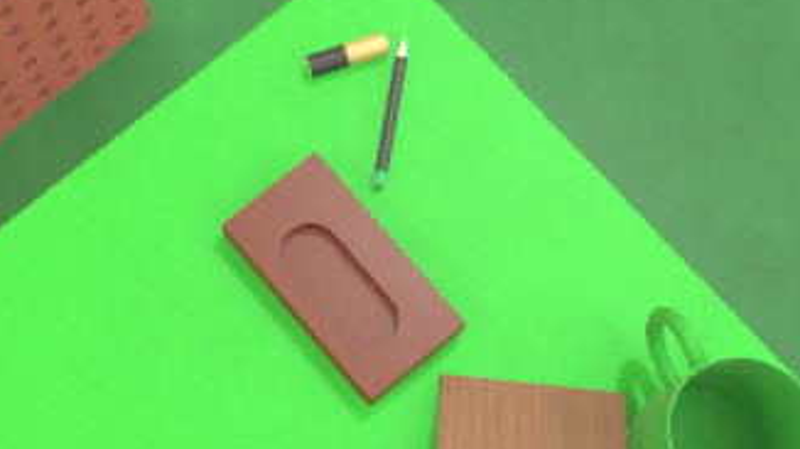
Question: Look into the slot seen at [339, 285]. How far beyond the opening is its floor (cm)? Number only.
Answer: 0.8

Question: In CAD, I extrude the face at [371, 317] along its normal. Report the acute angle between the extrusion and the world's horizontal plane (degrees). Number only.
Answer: 90

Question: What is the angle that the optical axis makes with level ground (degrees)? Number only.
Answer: 72

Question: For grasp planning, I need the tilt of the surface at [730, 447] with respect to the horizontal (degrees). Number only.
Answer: 0

